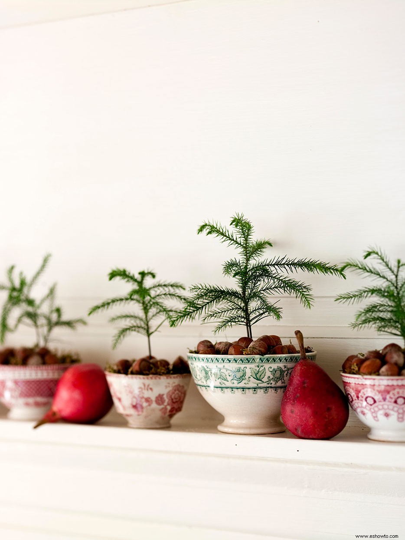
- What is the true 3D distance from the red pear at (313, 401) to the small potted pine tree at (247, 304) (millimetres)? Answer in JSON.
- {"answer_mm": 123}
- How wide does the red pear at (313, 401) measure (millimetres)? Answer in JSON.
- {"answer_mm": 58}
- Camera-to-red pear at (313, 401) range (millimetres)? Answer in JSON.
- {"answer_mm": 738}
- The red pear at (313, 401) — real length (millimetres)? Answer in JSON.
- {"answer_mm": 99}
